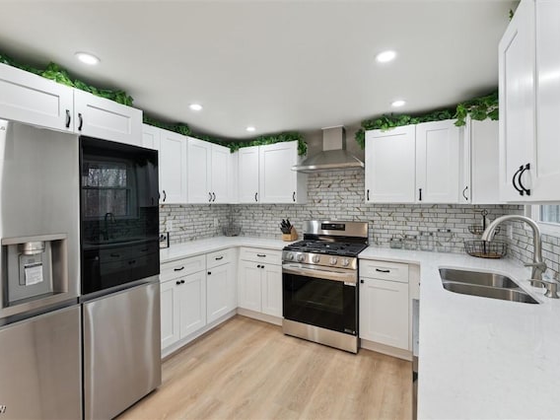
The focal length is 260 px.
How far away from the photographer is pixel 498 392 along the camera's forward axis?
71 cm

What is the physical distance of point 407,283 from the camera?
2.53m

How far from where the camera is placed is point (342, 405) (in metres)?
1.97

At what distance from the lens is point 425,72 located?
194 cm

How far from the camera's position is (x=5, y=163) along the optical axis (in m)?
1.23

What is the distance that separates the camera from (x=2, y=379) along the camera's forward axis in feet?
4.03

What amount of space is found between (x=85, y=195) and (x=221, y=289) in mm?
1982

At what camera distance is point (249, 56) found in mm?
1684

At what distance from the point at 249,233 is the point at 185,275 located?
5.28 ft

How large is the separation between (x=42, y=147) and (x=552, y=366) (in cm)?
231

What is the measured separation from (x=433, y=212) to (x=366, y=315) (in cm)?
136

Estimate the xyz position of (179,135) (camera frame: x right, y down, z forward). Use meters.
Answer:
(-1.13, -0.84, 2.90)

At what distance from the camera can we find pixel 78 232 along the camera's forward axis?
4.89ft

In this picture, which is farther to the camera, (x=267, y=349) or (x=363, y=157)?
(x=363, y=157)

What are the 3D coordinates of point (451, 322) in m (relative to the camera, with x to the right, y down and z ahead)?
(0.71, 0.47, 1.15)

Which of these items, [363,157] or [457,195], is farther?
[363,157]

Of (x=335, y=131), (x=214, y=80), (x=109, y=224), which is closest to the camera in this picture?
(x=109, y=224)

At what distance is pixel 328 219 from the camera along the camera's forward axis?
3551 millimetres

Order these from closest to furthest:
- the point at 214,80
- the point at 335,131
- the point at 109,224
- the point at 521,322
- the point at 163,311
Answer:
the point at 521,322 → the point at 109,224 → the point at 214,80 → the point at 163,311 → the point at 335,131

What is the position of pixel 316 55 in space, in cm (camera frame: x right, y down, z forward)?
(23, -98, 169)

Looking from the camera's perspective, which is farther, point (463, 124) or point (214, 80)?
point (463, 124)

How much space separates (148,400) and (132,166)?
174 cm

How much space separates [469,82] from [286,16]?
1.63m
